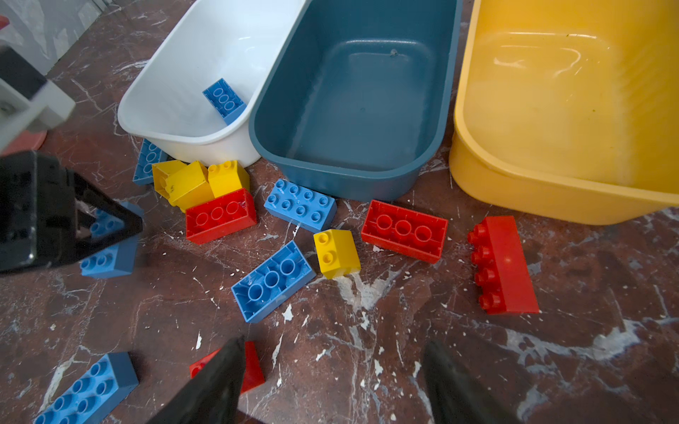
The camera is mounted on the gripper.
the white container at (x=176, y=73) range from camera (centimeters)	30.1
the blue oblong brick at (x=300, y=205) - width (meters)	0.034
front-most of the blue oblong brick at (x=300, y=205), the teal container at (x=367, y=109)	blue oblong brick
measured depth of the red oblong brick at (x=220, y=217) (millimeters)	232
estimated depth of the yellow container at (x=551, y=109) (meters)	0.239
